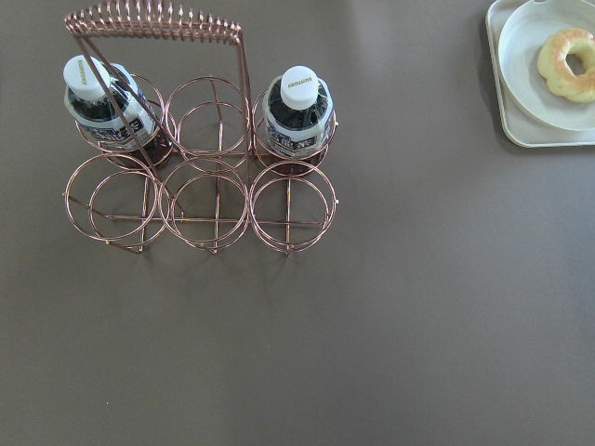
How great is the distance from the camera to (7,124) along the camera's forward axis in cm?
53.3

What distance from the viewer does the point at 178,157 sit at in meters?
0.542

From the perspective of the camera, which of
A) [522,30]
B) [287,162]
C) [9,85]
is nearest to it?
[287,162]

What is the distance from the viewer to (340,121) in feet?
1.858

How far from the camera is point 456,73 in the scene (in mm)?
591

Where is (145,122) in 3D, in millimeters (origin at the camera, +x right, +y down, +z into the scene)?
(-143, -97, 406)

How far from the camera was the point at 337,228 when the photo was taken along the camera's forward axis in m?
0.541

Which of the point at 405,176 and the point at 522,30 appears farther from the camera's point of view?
the point at 522,30

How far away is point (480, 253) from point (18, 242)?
563mm

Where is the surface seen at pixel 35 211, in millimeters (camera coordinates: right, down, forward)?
(-314, -17, 517)

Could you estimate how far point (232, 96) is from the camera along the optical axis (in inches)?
22.15

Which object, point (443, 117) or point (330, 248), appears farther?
point (443, 117)

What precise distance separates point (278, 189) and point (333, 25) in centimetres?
24.3

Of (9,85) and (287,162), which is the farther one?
(9,85)

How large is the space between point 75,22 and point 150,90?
0.343m

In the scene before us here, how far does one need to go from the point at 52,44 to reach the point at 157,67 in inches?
5.42

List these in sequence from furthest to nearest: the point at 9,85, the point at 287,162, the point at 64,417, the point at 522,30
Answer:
the point at 522,30
the point at 9,85
the point at 64,417
the point at 287,162

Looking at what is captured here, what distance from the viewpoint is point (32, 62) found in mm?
549

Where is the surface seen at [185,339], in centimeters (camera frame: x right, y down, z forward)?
(-13.1, 13.3, 50.3)

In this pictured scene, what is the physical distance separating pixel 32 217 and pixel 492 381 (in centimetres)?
58.6

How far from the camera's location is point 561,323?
539 millimetres

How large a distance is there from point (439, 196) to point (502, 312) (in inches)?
6.45

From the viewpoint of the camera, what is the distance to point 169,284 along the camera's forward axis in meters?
0.513
